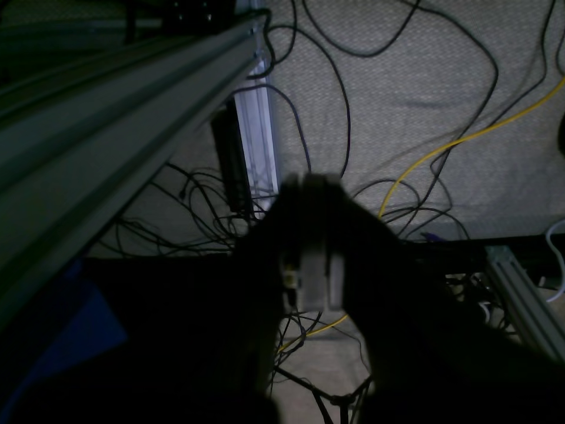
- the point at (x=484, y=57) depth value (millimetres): 505
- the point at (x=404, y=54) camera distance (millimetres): 517
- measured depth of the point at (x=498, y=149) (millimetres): 593
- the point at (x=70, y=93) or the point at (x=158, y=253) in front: point at (x=70, y=93)
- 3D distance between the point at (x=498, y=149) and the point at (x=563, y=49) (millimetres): 189
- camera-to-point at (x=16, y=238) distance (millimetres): 135
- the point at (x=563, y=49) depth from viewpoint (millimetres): 483
